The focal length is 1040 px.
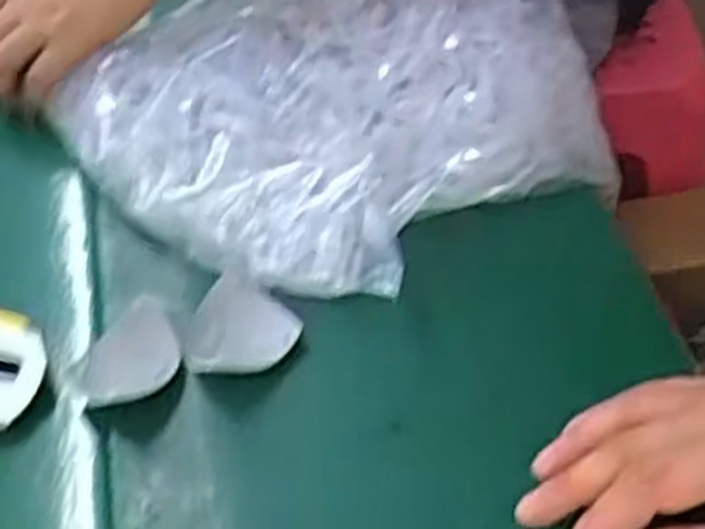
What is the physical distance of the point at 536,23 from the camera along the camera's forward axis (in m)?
0.690

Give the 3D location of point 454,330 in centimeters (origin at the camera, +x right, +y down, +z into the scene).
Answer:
(5.6, 3.6, 57.5)

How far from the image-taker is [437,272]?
586 millimetres

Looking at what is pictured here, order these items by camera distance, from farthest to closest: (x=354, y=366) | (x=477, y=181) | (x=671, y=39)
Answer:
(x=671, y=39)
(x=477, y=181)
(x=354, y=366)

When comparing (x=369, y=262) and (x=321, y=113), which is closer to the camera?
(x=369, y=262)

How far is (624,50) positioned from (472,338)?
0.566 metres

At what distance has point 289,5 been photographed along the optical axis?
707 mm

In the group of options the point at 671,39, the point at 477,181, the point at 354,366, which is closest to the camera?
the point at 354,366

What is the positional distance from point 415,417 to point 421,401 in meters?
0.010

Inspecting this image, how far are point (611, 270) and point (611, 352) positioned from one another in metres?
0.054

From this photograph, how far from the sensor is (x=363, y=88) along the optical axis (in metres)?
0.664

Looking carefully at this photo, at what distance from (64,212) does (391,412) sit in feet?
1.068

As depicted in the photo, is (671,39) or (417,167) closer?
(417,167)

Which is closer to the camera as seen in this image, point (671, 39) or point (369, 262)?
point (369, 262)

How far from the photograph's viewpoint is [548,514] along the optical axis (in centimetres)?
47.2

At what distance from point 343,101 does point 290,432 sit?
0.233 m

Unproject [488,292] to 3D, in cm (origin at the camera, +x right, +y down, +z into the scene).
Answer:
(7.7, 1.6, 59.6)

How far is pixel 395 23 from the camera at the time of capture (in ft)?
2.274

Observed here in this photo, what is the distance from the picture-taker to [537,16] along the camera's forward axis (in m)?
0.698

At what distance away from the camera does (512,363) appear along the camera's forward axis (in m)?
0.574

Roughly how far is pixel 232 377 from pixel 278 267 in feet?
0.234

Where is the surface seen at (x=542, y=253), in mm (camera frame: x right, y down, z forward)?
(112, -7, 617)

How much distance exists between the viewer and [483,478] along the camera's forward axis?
506mm
